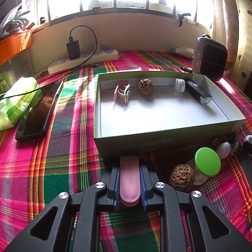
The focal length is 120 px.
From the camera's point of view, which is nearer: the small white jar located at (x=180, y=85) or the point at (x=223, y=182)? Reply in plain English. The closer one is the point at (x=223, y=182).
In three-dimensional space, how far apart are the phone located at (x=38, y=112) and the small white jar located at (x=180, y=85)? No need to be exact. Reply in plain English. roughly 27 cm
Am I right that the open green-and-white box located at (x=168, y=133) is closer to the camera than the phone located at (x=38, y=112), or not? yes
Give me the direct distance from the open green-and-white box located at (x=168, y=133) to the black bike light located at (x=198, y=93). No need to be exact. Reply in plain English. They're about 14 cm apart.
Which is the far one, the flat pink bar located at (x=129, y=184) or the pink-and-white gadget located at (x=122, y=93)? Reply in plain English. The pink-and-white gadget is the more distant one.
